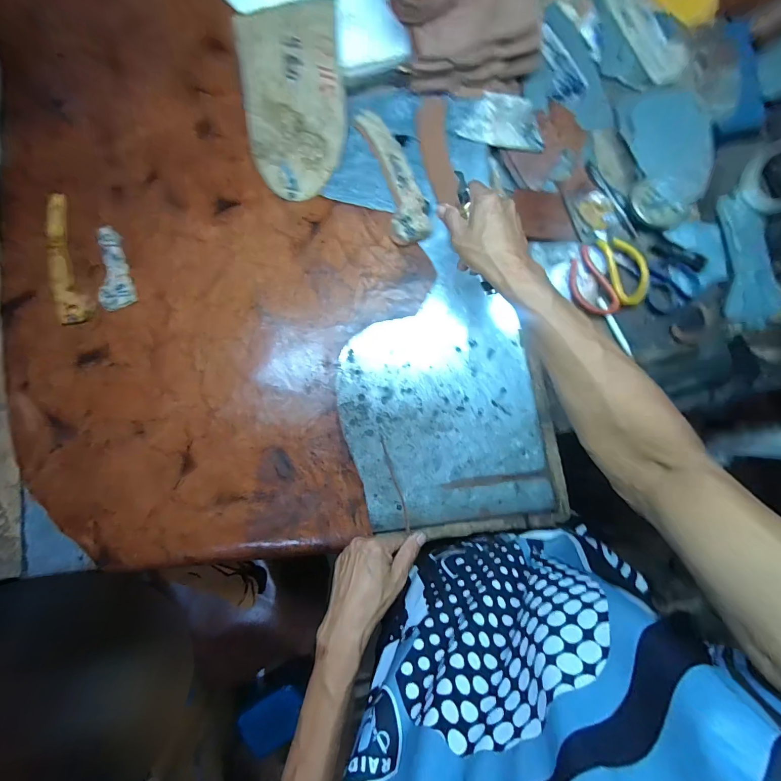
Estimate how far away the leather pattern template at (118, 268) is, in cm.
55.1
